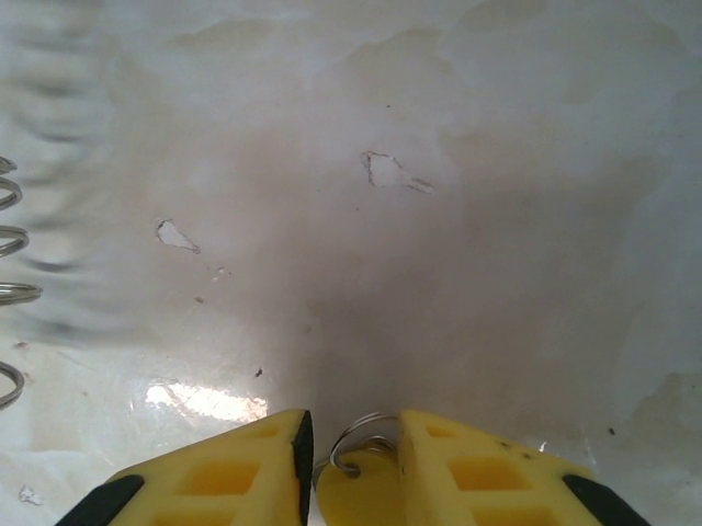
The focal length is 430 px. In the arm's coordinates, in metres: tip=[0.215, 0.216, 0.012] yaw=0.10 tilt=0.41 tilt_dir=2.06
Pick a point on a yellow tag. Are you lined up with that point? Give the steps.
Yellow tag: pixel (369, 499)
Spot straight below the gripper: (357, 419)
Error right in the picture ≈ 0.002 m
Error up in the picture ≈ -0.018 m
Picture right, in the arm's axes = (cos(yaw), sin(yaw)) = (cos(0.10), sin(0.10)) = (0.995, 0.100)
Picture up, in the arm's axes = (-sin(yaw), cos(yaw)) = (-0.100, 0.995)
Move = error right * picture right + error up * picture up = 0.002 * (0.995, 0.100) + (-0.018) * (-0.100, 0.995) = (0.004, -0.018) m
New position = tip + move = (0.215, 0.216) + (0.004, -0.018) = (0.219, 0.198) m
Distance to move = sqrt(0.004^2 + (-0.018)^2) = 0.018 m
Lined up (within 0.02 m)? 0.018 < 0.02, so yes
